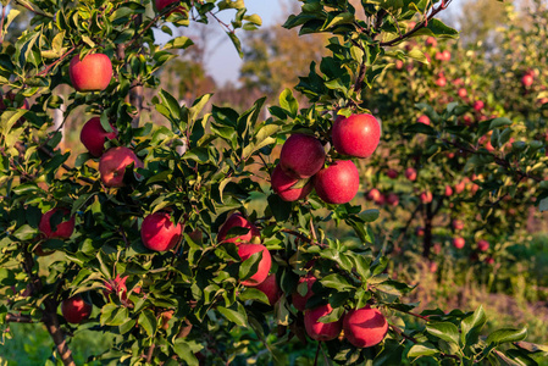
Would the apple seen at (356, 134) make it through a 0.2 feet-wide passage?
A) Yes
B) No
B
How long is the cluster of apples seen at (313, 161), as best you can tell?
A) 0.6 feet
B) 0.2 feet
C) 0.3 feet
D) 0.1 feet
A
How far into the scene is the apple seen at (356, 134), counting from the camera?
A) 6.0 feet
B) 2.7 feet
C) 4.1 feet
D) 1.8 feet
C
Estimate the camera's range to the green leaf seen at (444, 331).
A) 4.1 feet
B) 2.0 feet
A
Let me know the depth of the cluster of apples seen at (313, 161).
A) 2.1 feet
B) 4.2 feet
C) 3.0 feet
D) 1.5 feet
B
